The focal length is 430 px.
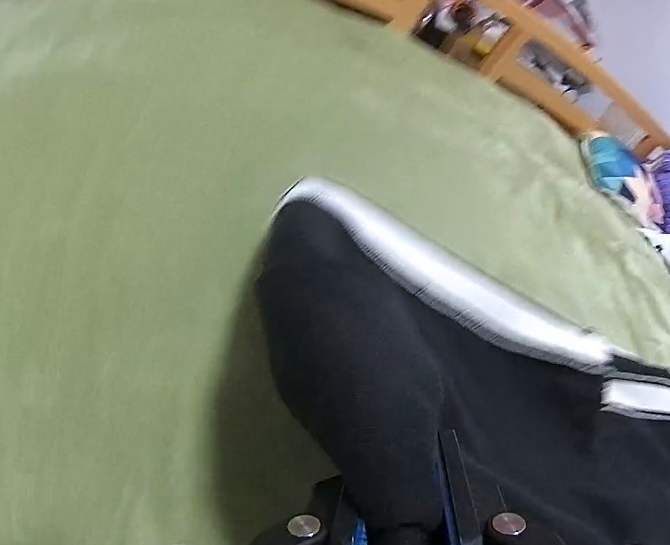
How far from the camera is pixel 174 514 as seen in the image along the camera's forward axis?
0.544 ft

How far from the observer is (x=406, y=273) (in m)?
0.287

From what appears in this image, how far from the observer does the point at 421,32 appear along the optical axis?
63.62 inches

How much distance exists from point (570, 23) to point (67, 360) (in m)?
2.378

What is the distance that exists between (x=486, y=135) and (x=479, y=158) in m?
0.144

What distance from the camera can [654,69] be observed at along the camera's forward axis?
4.544 feet

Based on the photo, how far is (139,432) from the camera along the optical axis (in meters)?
0.187

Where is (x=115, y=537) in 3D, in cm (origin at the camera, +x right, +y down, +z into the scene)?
(-10.6, 11.2, 14.6)

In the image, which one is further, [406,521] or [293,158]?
[293,158]

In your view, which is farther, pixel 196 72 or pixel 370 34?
pixel 370 34

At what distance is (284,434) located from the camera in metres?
0.218

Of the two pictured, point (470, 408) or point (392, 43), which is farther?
point (392, 43)

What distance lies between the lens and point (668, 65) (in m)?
1.306

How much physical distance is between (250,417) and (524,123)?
0.989m

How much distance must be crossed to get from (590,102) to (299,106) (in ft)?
6.557

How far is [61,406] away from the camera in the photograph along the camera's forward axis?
17.6 centimetres

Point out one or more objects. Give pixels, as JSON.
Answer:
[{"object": "pants", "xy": [383, 353]}]

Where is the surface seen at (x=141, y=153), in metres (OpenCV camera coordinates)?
(-0.167, -0.105, 0.327)
